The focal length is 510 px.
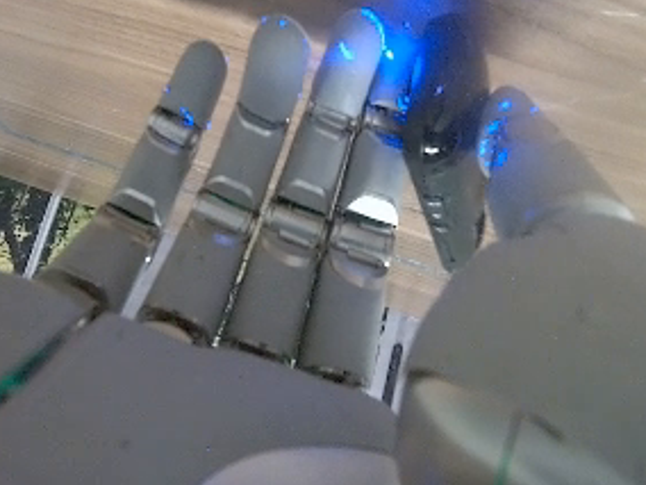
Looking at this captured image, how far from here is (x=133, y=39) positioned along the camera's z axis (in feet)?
0.735

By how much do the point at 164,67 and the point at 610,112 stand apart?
186mm

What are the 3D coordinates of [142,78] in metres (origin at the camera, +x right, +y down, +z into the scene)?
(-0.092, -0.077, 0.258)

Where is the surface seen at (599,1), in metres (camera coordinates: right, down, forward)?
(0.069, -0.055, 0.124)

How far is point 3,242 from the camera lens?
72.4cm

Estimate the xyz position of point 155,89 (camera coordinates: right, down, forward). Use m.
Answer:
(-0.087, -0.074, 0.266)

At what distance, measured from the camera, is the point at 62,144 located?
0.435 metres

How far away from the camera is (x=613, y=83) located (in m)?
0.149

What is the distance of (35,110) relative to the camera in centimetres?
37.2

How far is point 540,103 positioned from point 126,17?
164 millimetres

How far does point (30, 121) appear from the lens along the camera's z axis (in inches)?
15.95

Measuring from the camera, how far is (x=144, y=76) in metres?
0.254

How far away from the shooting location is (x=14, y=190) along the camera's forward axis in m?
0.735

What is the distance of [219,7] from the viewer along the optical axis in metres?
0.180

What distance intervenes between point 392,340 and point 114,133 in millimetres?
419
